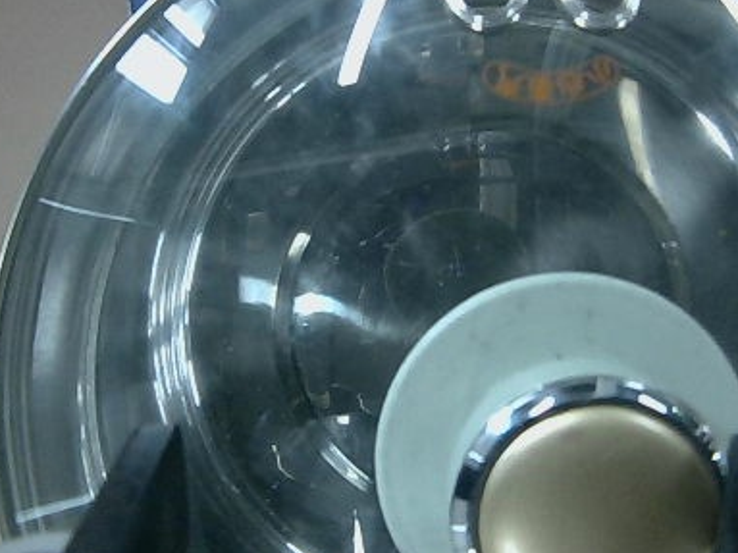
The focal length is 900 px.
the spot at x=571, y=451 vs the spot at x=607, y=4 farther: The spot at x=607, y=4.
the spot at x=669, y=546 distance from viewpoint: 14 centimetres.
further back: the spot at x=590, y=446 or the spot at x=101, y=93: The spot at x=101, y=93.
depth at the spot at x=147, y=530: 12 centimetres.
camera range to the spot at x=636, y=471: 14 centimetres.
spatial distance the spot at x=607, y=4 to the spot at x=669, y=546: 11 centimetres.
